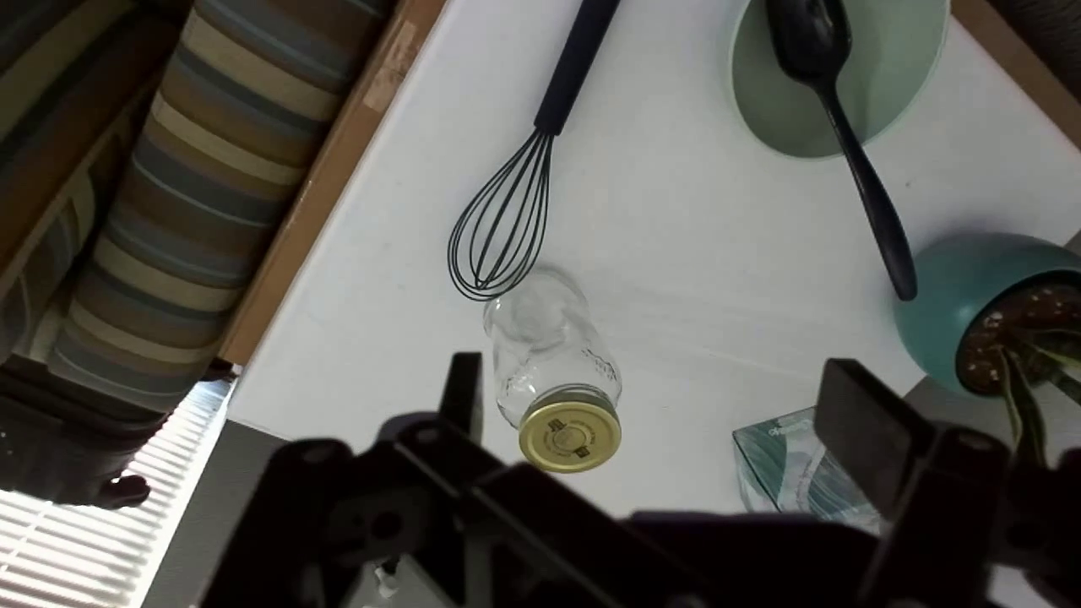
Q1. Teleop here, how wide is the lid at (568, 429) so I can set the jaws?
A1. 0.064 m.

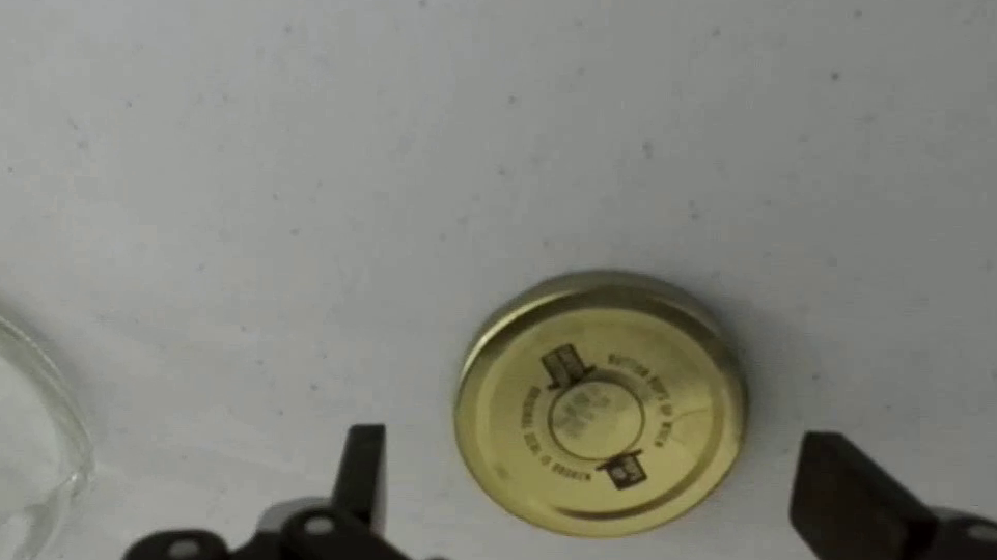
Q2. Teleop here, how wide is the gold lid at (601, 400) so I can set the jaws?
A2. 0.067 m.

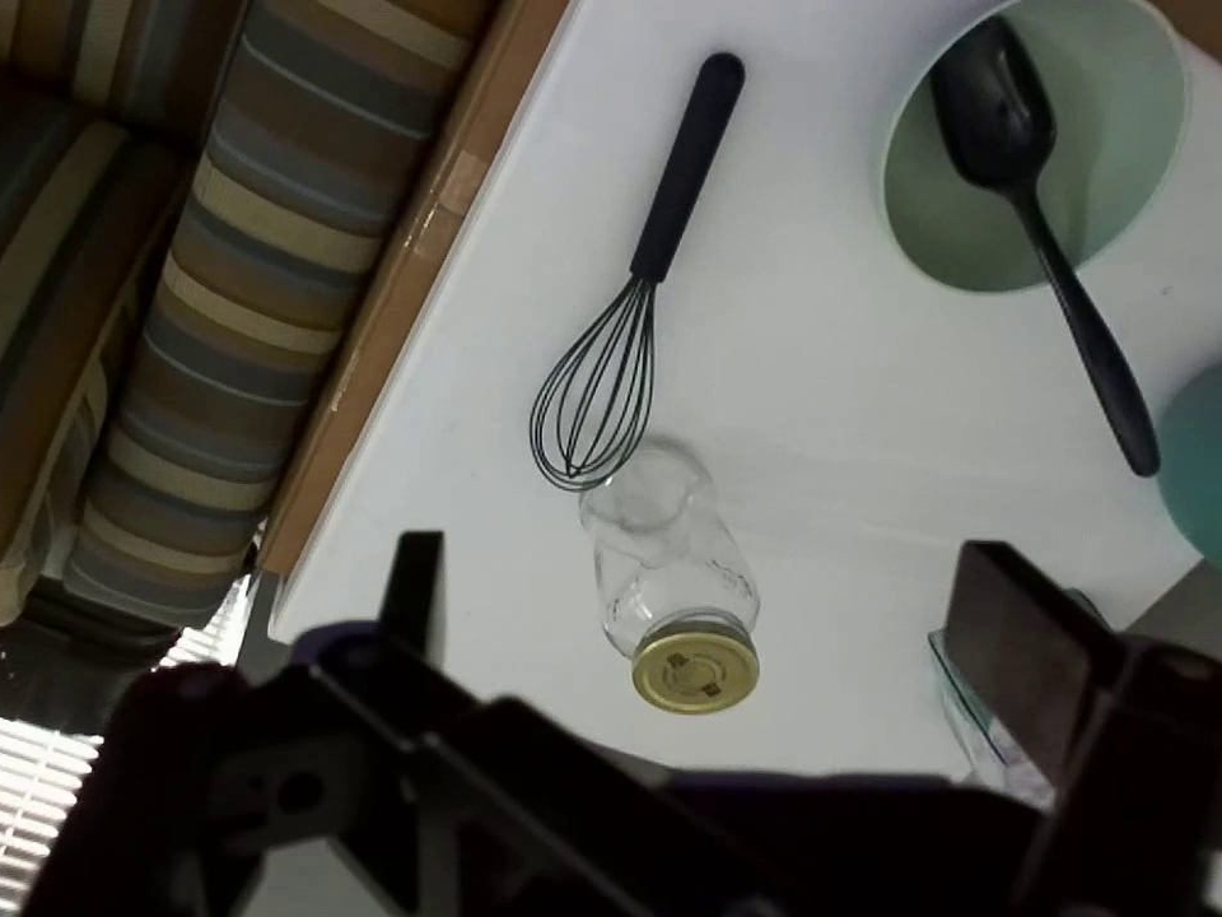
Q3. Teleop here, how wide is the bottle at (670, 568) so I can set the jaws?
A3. 0.084 m.

